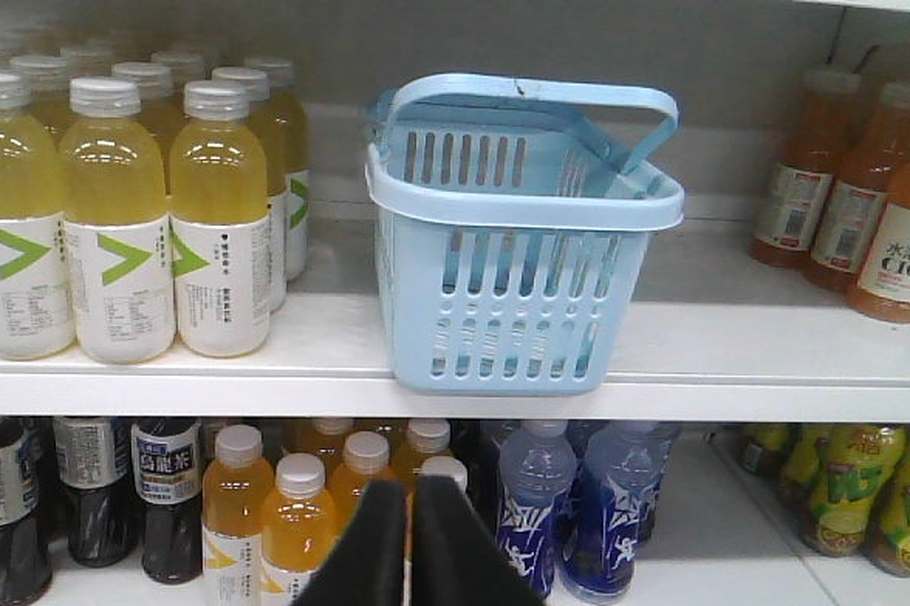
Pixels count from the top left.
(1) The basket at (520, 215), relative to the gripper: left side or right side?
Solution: Right.
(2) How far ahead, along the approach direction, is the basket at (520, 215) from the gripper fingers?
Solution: 0.334 m.
